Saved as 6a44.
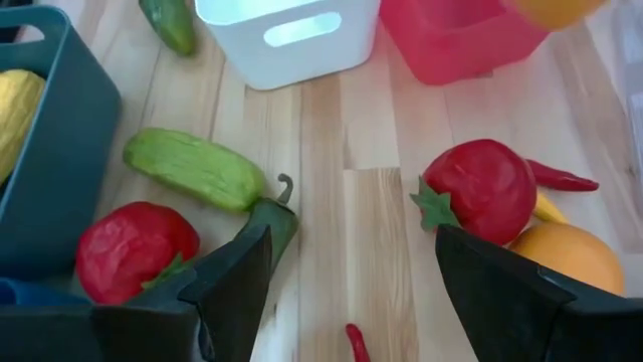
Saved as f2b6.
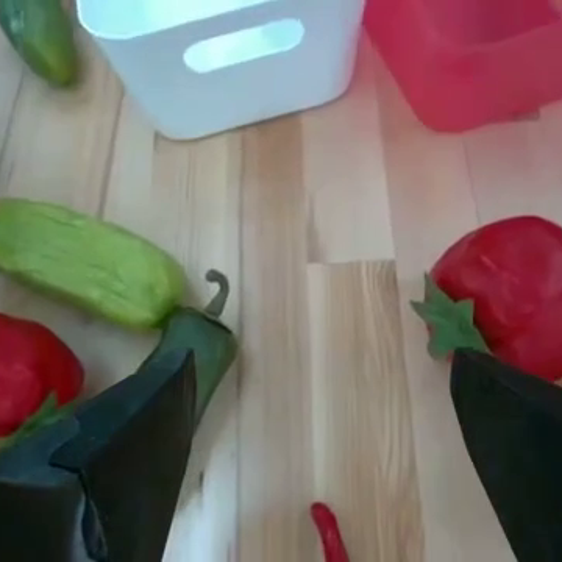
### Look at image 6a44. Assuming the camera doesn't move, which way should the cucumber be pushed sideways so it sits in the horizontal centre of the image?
right

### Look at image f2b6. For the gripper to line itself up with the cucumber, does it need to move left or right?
left

